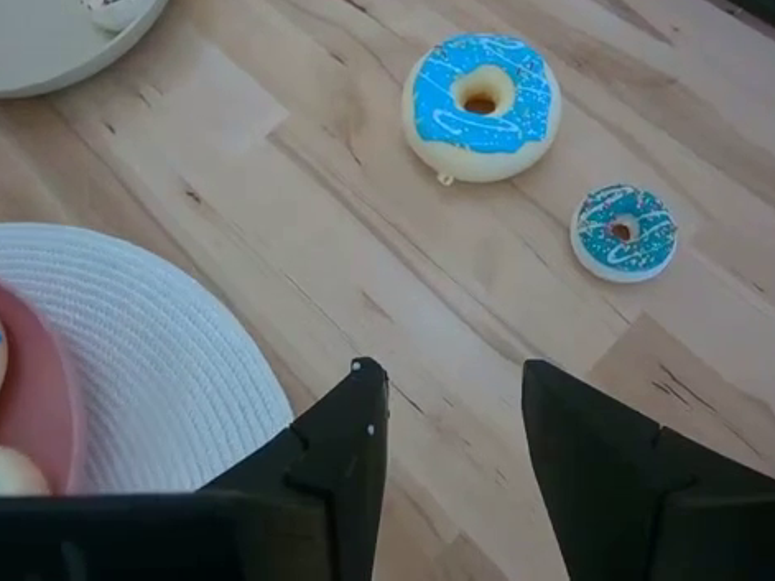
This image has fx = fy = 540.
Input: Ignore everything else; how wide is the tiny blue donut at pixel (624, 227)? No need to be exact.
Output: approx. 5 cm
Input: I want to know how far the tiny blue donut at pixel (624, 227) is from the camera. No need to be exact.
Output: approx. 25 cm
